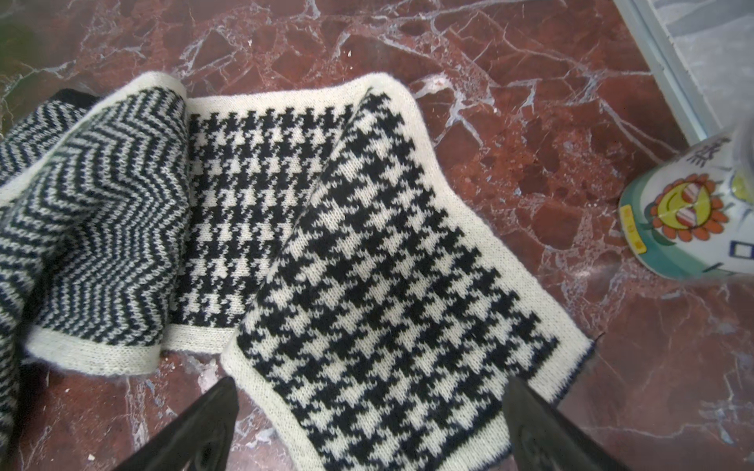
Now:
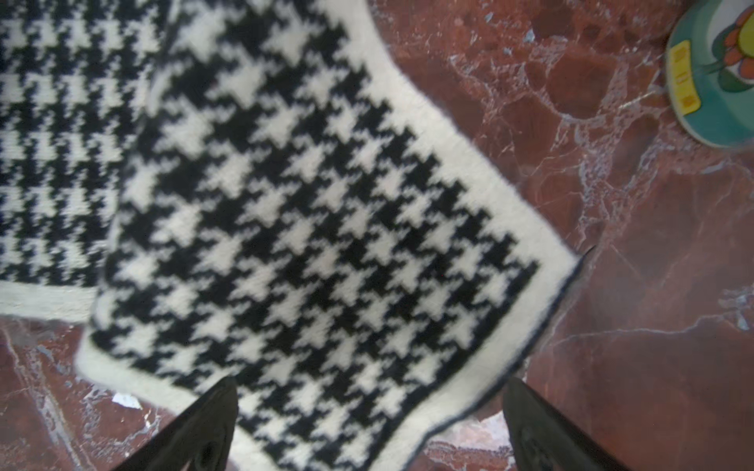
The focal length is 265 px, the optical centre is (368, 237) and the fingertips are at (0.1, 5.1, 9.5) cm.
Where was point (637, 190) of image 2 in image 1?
[610, 306]
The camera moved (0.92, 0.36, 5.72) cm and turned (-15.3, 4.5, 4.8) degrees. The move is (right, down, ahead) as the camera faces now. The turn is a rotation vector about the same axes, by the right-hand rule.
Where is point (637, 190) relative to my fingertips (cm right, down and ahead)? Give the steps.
In image 1: (610, 306)
Lens distortion: small
Without the rotation = (610, 306) rotated by (15.3, -4.5, -4.8) degrees = (571, 214)
Parallax in x = 571 - 637 = -66 px
Pixels from centre = 571 - 368 = 203 px
Depth = (focal length * move right - pixels from centre * move ahead) / parallax = (265 * 0.92 - 203 * 5.72) / (-66) = (243.8 - 1161.16) / (-66) = -917.36 / (-66) = 13.9 cm
Right of the camera: about 14.2 cm
Down from the camera: about -2.3 cm
From the fingertips = (right, down, depth) - fingertips = (14.2, -2.3, 13.9) - (0.1, 5.1, 9.5) = (14.1, -7.4, 4.4) cm
Between the fingers? no
